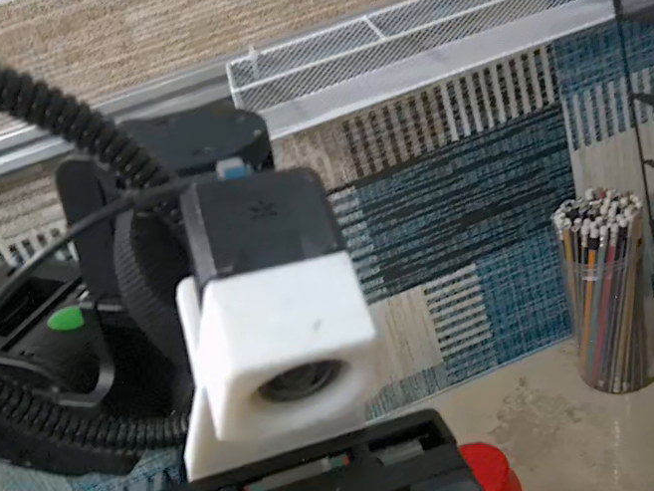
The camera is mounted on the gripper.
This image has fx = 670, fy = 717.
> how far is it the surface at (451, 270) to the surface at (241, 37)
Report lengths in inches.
13.4
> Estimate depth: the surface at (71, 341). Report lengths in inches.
10.9
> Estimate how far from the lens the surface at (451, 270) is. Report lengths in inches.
31.5
